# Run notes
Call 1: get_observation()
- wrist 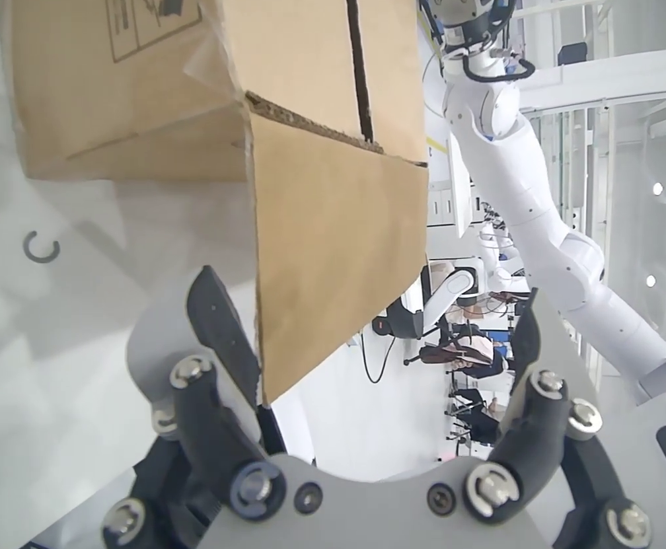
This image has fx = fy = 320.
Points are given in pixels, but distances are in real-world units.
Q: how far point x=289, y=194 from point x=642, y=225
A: 757.7 cm
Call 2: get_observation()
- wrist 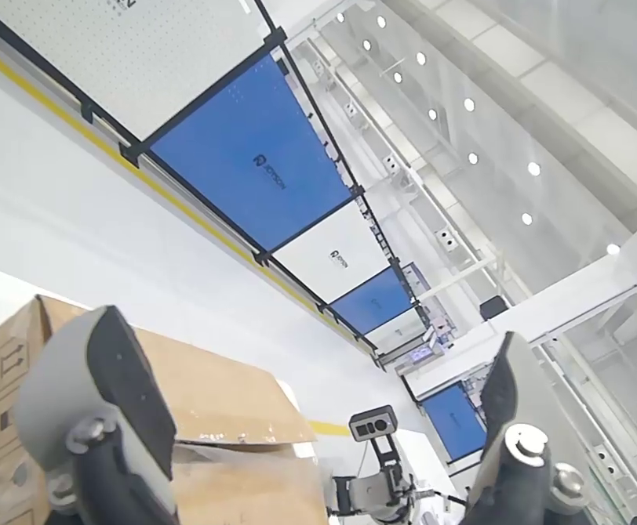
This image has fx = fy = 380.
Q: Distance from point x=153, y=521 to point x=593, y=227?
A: 646.3 cm
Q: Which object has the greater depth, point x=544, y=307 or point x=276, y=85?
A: point x=544, y=307
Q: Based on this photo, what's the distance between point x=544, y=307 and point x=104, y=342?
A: 602.0 cm
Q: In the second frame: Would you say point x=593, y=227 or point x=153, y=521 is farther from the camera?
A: point x=593, y=227
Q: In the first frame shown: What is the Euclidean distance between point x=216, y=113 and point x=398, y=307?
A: 197.0 cm
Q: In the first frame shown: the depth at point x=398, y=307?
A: 200.9 cm
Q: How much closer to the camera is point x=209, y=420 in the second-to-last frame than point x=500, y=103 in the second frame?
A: 589.6 cm
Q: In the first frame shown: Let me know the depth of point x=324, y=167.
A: 15.8 cm
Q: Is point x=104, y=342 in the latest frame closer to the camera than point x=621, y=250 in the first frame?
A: yes
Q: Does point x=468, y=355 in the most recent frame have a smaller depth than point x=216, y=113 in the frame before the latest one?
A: no
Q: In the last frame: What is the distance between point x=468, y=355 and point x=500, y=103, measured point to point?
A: 387.7 cm
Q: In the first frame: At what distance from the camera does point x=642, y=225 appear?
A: 499.8 cm
